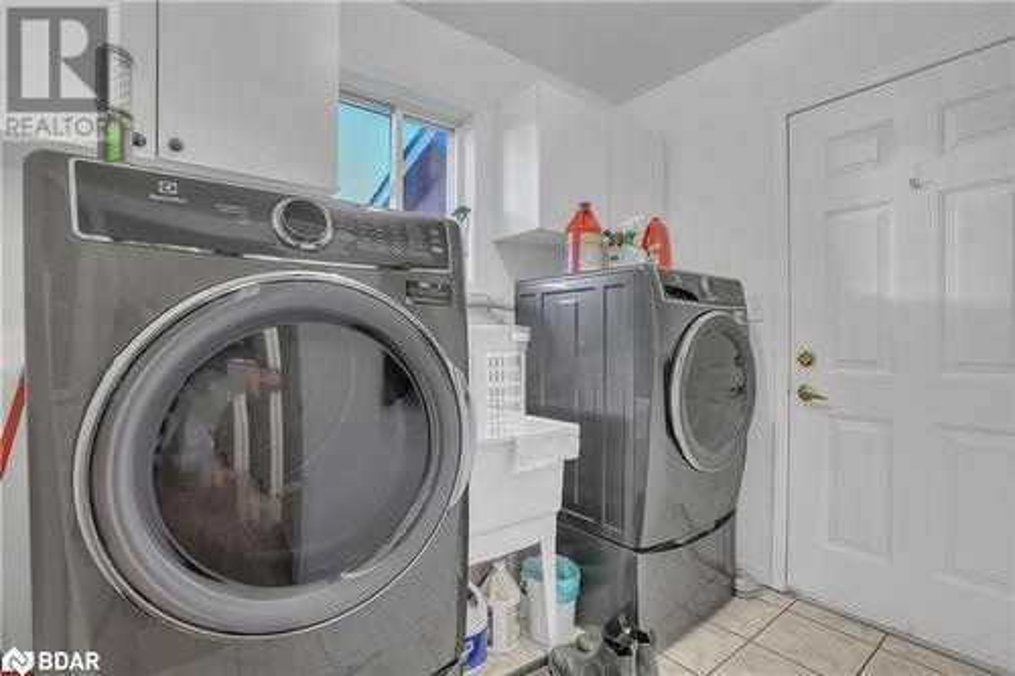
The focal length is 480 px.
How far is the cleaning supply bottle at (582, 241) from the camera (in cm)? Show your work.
Edges: (584, 201), (587, 270)
Real size ≈ 29.9 cm
Apparent size = √((587 − 584)² + (270 − 201)²) = 69 px
Depth = focal length × real size / apparent size = 480 × 29.9 / 69 = 208.0 cm
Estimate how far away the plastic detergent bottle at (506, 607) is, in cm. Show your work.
Edges: (501, 560), (507, 653)
Real size ≈ 30.6 cm
Apparent size = √((507 − 501)² + (653 − 560)²) = 93 px
Depth = focal length × real size / apparent size = 480 × 30.6 / 93 = 157.9 cm
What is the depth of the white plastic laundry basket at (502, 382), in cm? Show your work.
Edges: (498, 324), (498, 439)
Real size ≈ 32.4 cm
Apparent size = 439 − 324 = 115 px
Depth = focal length × real size / apparent size = 480 × 32.4 / 115 = 135.2 cm
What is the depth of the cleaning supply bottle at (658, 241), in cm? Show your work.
Edges: (653, 216), (658, 266)
Real size ≈ 23.0 cm
Apparent size = √((658 − 653)² + (266 − 216)²) = 50 px
Depth = focal length × real size / apparent size = 480 × 23.0 / 50 = 220.8 cm
